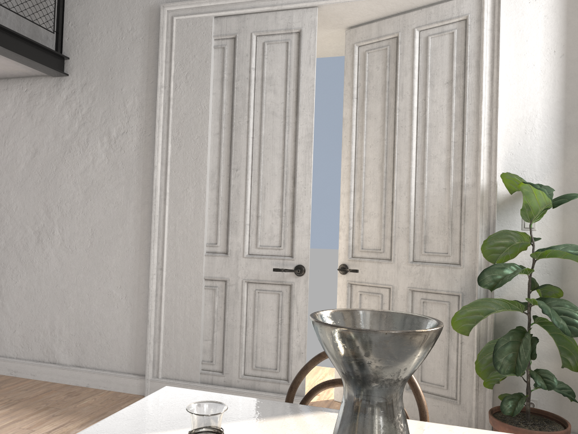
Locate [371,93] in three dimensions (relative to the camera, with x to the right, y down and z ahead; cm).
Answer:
(61, -94, 367)

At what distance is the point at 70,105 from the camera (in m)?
4.04

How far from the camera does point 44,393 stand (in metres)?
3.69

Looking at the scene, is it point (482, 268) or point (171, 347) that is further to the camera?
point (171, 347)

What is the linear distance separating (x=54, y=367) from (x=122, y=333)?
667mm

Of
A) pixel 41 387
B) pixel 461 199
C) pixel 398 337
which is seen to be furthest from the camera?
pixel 41 387

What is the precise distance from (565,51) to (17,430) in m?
3.99

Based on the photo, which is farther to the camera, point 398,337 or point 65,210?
point 65,210

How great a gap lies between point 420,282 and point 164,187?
1.97 metres

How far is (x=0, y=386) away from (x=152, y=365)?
1210mm

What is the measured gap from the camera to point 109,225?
3887mm

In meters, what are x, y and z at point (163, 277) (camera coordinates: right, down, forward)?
(-0.93, 0.41, 3.72)

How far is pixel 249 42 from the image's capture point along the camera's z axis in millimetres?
3617

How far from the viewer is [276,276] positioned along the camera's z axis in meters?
3.50

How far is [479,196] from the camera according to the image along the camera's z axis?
3092mm

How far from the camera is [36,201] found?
410 cm

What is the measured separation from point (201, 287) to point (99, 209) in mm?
1061

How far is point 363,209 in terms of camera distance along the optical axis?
367cm

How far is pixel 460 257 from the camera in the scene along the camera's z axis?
126 inches

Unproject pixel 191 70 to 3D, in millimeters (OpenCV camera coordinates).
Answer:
(-729, -1118, 3725)

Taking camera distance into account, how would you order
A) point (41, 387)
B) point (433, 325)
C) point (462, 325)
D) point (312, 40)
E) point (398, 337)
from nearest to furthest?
1. point (398, 337)
2. point (433, 325)
3. point (462, 325)
4. point (312, 40)
5. point (41, 387)

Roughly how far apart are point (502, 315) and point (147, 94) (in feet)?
9.67
